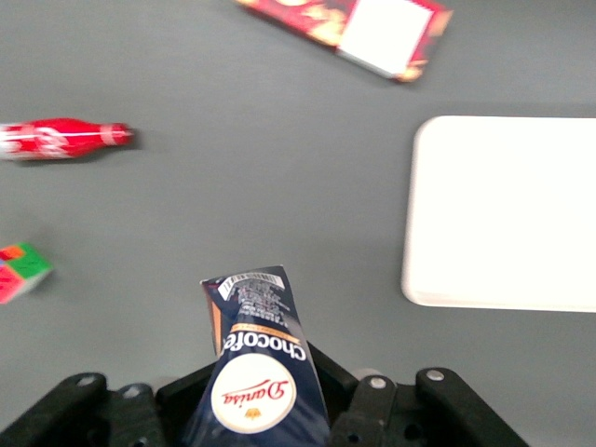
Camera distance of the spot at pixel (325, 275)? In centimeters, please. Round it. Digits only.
45

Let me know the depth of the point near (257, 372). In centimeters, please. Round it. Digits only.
9

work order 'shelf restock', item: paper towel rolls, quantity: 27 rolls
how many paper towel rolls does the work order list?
it lists 27 rolls.

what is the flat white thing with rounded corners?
it looks like a plain white tray or board.

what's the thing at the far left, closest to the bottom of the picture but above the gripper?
it's a colourful puzzle cube, partly cut off by the edge.

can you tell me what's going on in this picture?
a black gripper is holding a dark blue chocolate wrapper over a grey surface, with a small red bottle, a puzzle cube, a white rectangular tray or board and a red package around it.

